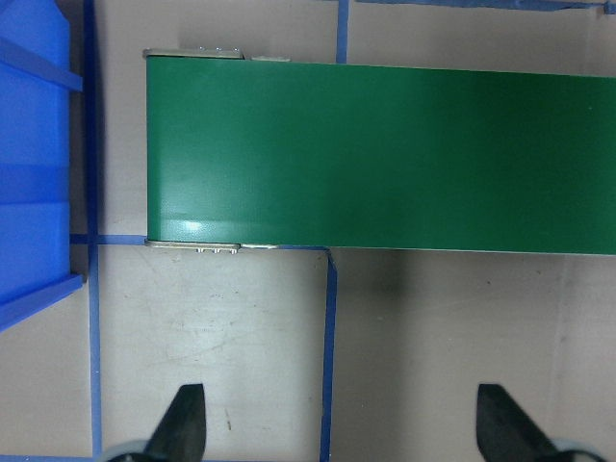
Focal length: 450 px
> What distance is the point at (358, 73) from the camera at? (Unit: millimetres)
362 millimetres
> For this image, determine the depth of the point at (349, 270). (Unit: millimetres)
453 millimetres
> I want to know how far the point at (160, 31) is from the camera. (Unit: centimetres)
42.1 centimetres
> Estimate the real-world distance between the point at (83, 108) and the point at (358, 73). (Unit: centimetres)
26.7 centimetres
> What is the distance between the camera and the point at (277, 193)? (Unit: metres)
0.373 metres
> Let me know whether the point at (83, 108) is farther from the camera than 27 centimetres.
yes
